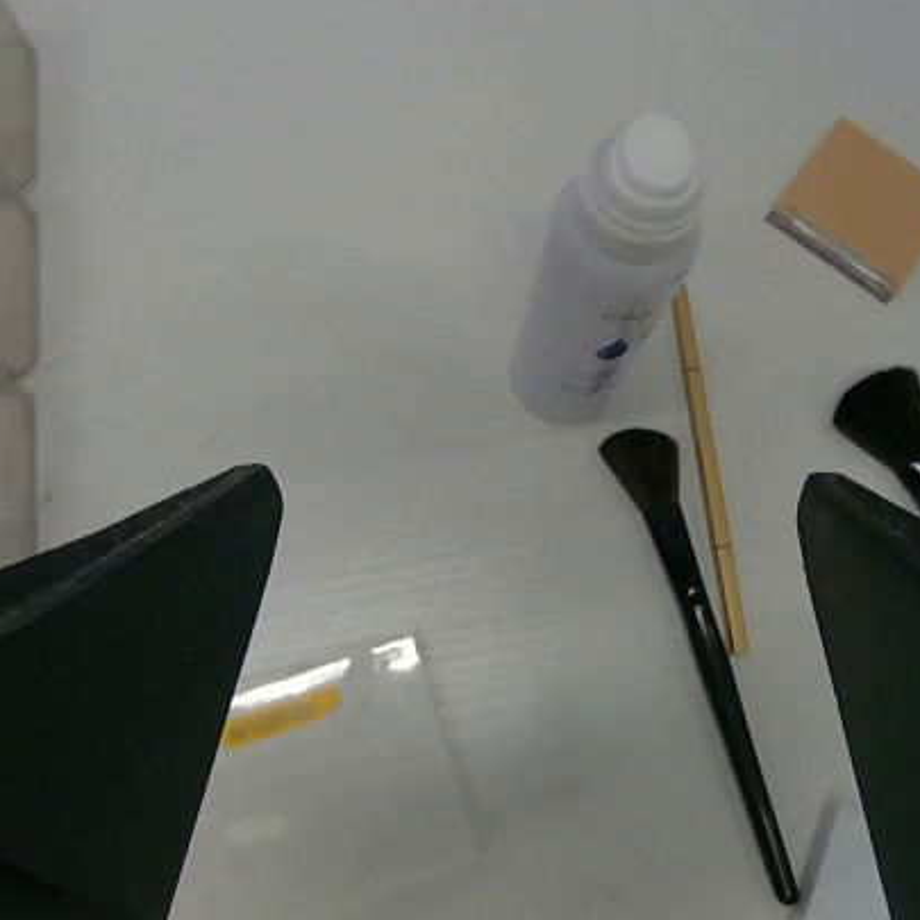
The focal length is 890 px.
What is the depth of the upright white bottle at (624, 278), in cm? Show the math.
Actual size ~ 3.9 cm
Endpoints: (546, 235), (668, 302)
Size in pixels = sqrt((668 - 546)**2 + (302 - 235)**2) = 139 px
Distance from the camera = focal length * actual size / size in pixels = 890 * 3.9 / 139 = 25.0 cm
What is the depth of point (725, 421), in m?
0.363
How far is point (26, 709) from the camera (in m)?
0.082
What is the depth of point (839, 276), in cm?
39.7
